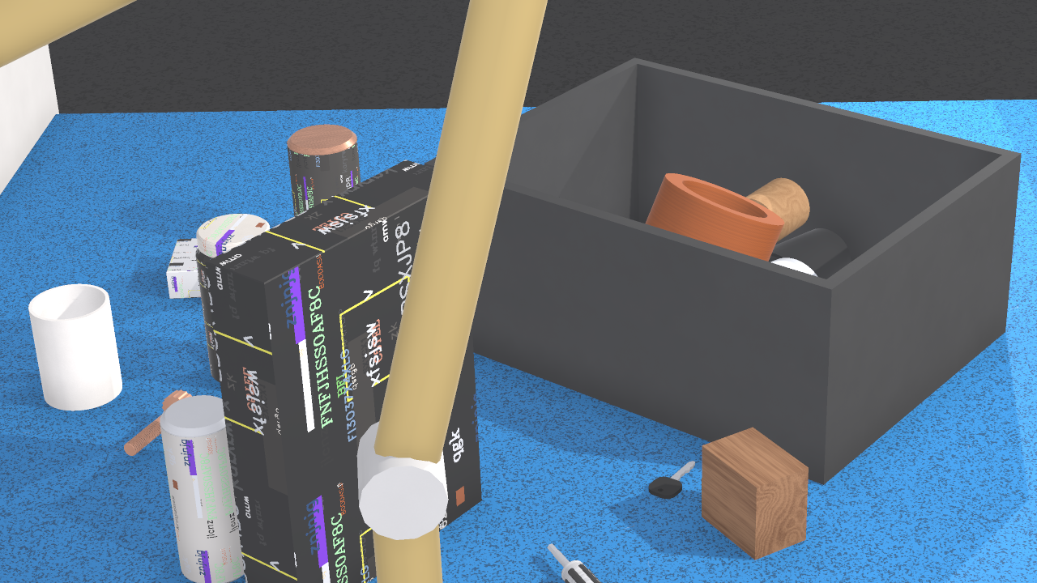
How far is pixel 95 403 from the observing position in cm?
164.3

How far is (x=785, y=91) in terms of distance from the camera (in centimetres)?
446.1

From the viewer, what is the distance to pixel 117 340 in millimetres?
1748

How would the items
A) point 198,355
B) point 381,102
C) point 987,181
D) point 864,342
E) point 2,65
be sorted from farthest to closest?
point 381,102 → point 198,355 → point 987,181 → point 864,342 → point 2,65

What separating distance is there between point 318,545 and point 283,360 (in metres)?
0.155

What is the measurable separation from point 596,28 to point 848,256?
3.205 metres

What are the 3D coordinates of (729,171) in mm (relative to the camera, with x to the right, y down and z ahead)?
(197, -112, 1816)

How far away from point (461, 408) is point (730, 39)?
3.451 m

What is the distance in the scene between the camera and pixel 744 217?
1560mm

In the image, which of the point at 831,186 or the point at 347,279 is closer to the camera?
the point at 347,279

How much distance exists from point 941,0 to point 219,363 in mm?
3962

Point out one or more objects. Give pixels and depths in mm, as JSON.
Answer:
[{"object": "key", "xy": [669, 484], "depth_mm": 1501}]

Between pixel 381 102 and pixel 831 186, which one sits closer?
pixel 831 186

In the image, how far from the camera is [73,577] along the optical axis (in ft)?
4.685

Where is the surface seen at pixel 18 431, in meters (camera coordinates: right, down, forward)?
(-0.415, 0.117, 1.614)

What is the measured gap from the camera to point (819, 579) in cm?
139.1

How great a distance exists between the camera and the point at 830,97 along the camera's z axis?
4416 mm

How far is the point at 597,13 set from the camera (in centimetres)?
497.7
